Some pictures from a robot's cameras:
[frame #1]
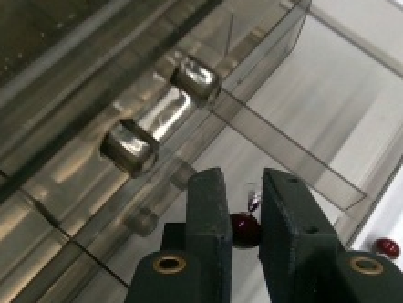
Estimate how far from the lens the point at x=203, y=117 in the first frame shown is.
6.1 in

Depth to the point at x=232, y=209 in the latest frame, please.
7.1 in

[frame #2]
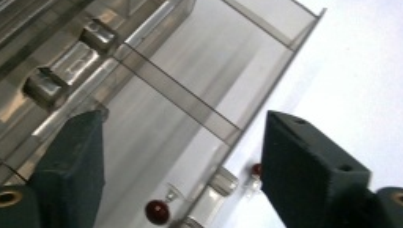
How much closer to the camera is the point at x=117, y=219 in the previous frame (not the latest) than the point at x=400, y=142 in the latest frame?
3.9 in

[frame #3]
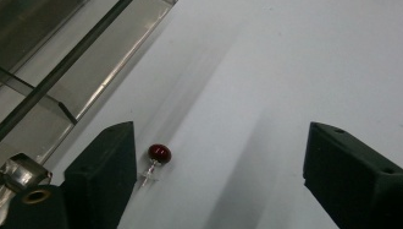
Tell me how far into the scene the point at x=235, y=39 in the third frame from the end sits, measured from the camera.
5.1 in

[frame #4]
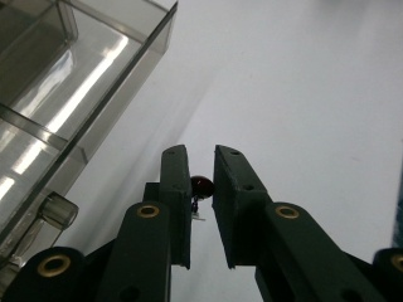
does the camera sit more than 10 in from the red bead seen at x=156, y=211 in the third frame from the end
no

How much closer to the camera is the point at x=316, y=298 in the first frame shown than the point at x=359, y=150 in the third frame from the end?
6.1 in

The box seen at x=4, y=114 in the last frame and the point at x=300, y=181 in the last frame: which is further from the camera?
the point at x=300, y=181 in the last frame

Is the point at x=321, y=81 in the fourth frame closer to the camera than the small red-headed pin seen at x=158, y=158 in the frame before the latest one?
no

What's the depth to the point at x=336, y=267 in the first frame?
2.7 in

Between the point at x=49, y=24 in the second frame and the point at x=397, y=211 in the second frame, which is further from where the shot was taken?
the point at x=49, y=24 in the second frame

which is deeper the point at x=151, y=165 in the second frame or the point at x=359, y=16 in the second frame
the point at x=359, y=16 in the second frame

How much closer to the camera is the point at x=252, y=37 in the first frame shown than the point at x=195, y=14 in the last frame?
2.8 in

